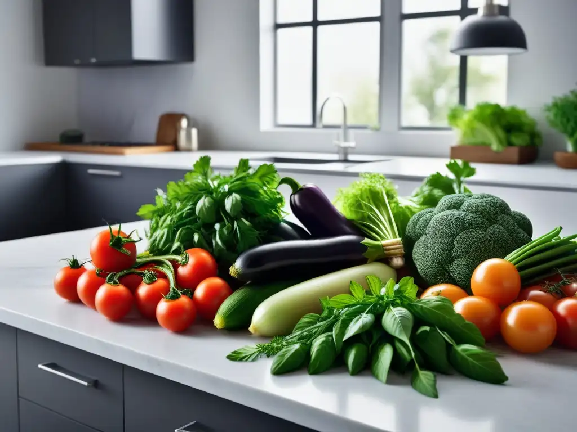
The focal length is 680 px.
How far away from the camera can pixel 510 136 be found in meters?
3.33

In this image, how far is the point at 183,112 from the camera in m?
4.78

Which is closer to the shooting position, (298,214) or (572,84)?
(298,214)

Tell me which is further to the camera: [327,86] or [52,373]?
[327,86]

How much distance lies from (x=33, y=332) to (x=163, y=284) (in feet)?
0.74

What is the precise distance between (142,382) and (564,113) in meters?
2.72

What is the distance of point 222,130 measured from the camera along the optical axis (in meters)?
4.62

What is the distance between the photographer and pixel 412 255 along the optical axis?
1127 millimetres

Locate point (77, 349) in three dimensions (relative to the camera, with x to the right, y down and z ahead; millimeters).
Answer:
(-324, 205, 1037)

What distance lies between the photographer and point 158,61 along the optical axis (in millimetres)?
4508

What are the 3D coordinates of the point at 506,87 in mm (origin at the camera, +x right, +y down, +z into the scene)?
(1137, -670, 3516)

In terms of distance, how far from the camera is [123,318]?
3.47ft

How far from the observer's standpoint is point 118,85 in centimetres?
509

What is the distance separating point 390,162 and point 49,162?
209 cm

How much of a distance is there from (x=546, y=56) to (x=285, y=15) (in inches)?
70.3

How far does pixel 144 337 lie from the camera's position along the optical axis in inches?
38.0

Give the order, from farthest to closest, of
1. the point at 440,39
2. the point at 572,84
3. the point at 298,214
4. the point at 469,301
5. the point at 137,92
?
the point at 137,92 > the point at 440,39 > the point at 572,84 > the point at 298,214 > the point at 469,301

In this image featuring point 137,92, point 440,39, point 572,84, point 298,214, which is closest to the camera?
point 298,214

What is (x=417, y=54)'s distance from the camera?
3.98 meters

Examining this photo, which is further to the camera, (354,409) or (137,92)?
(137,92)

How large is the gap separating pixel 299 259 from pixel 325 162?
290cm

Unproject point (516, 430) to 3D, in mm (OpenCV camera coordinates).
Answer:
(225, 212, 666)

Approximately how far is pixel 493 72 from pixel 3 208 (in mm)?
2930
